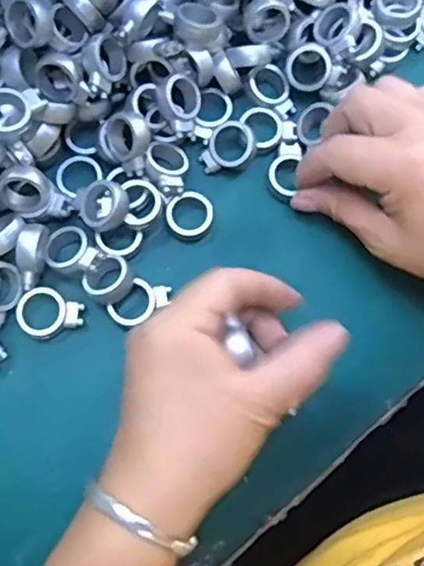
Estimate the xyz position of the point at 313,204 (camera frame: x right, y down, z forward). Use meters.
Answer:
(0.054, -0.043, 0.318)

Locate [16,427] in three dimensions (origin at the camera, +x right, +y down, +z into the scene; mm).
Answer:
(-100, 73, 307)

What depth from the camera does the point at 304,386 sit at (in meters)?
0.26

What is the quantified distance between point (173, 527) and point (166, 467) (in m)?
0.02

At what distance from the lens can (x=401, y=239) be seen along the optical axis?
287 millimetres

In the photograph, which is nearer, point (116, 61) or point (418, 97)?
point (418, 97)

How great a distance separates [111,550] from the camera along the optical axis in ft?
0.87

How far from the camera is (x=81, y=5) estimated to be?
304 mm

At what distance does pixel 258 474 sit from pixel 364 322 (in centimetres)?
10.0

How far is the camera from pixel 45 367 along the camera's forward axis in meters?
0.31

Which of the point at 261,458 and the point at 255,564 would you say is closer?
the point at 261,458

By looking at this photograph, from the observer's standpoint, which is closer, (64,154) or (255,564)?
(64,154)

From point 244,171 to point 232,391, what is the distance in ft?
0.47

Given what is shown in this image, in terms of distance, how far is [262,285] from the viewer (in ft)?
0.90

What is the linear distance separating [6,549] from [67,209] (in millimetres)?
173

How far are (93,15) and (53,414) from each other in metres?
0.21

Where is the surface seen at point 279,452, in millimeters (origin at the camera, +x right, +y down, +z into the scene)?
(34, 85, 310)

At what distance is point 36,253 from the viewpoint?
30.6 centimetres

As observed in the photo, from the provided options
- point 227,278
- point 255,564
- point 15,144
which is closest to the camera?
point 227,278

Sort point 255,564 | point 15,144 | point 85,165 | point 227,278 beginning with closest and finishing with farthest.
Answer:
point 227,278, point 15,144, point 85,165, point 255,564

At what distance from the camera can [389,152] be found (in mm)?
269

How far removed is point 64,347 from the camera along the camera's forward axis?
0.31 metres

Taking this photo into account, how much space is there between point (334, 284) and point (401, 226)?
6.3cm
